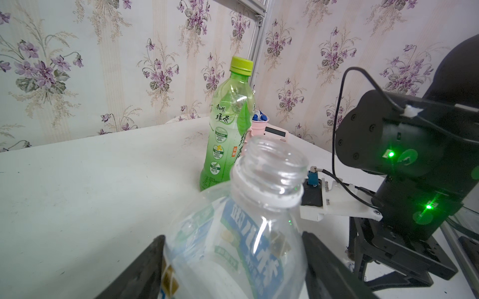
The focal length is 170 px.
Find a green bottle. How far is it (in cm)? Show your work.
Location: (233, 98)
Endpoints: (209, 121), (248, 129)
Size in the image = √((248 - 209)² + (129 - 121)²) = 40 px
Actual size ≈ 5.7 cm
Distance = focal length × actual size / size in the image = 170 × 5.7 / 40 = 24.2 cm
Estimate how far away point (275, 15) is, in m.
0.695
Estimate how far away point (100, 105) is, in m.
0.383
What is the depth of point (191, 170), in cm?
35.5
